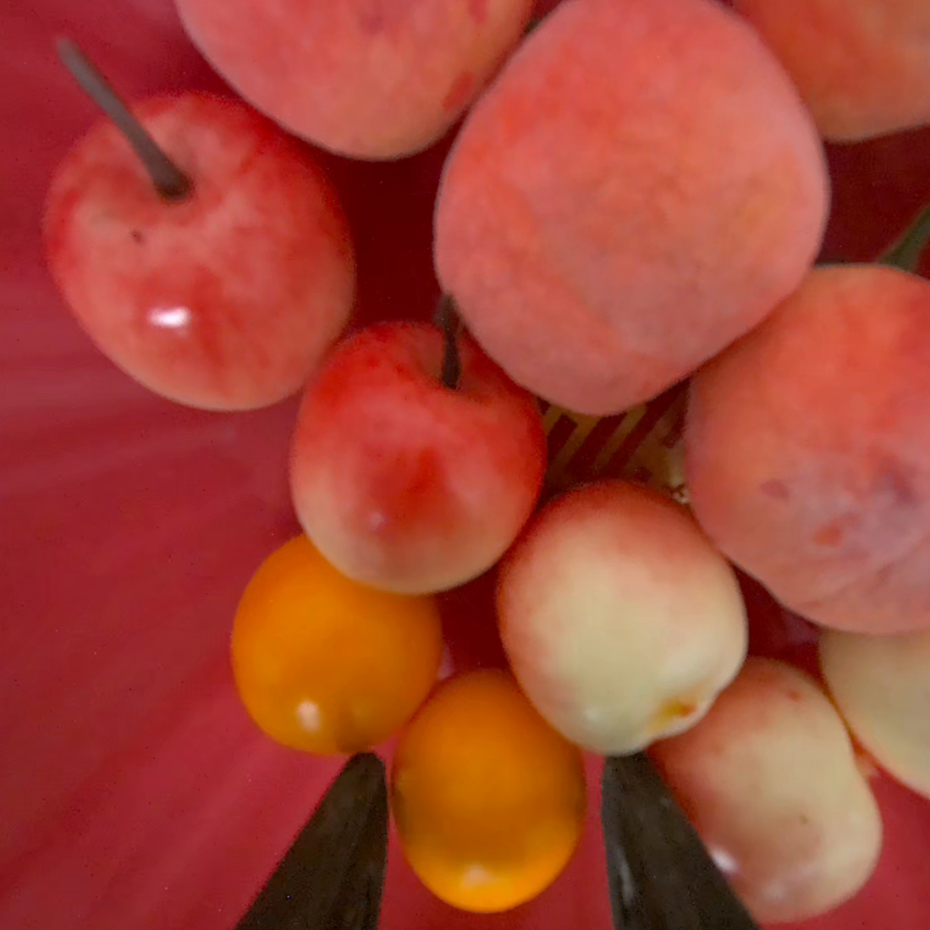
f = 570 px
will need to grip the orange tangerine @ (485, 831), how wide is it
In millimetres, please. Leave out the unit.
26
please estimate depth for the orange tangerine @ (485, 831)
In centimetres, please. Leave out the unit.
7.5
